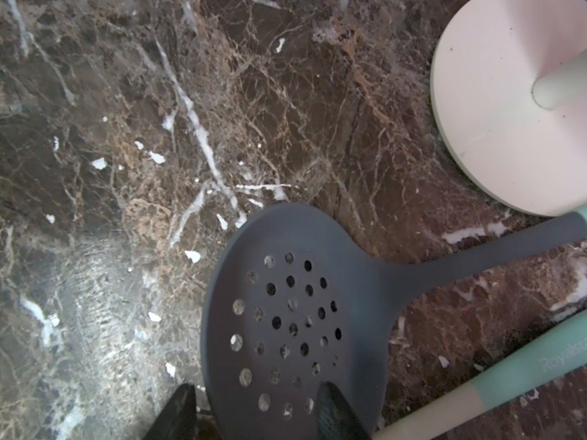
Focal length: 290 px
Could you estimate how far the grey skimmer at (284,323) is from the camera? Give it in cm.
11.9 cm
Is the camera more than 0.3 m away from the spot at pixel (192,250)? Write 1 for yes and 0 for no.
0
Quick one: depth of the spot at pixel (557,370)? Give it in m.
0.166 m
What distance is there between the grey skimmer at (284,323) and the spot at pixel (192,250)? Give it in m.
0.063 m
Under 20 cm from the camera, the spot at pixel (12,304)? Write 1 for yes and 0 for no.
1
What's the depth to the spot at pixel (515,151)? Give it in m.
0.191 m
